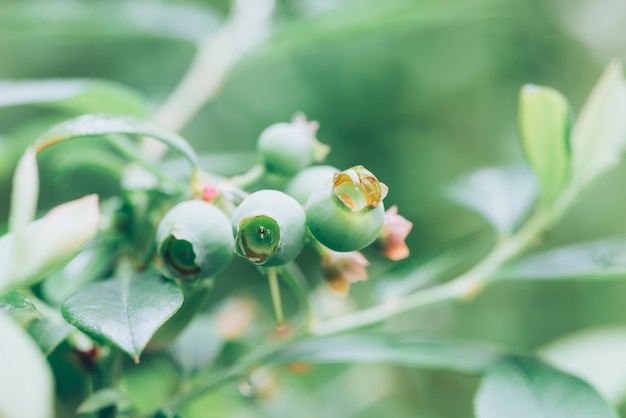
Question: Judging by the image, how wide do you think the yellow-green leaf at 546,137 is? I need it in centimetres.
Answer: About 0.8 centimetres.

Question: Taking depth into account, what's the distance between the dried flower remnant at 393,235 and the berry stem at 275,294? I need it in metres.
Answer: It's about 0.020 metres.

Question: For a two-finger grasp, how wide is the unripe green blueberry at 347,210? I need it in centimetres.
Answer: Probably around 1.1 centimetres.

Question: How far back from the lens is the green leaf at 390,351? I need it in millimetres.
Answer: Estimated at 171 millimetres.

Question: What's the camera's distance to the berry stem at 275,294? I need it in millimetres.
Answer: Somewhere near 147 millimetres.

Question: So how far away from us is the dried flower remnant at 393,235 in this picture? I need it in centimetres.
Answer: Roughly 14.1 centimetres from the viewpoint.

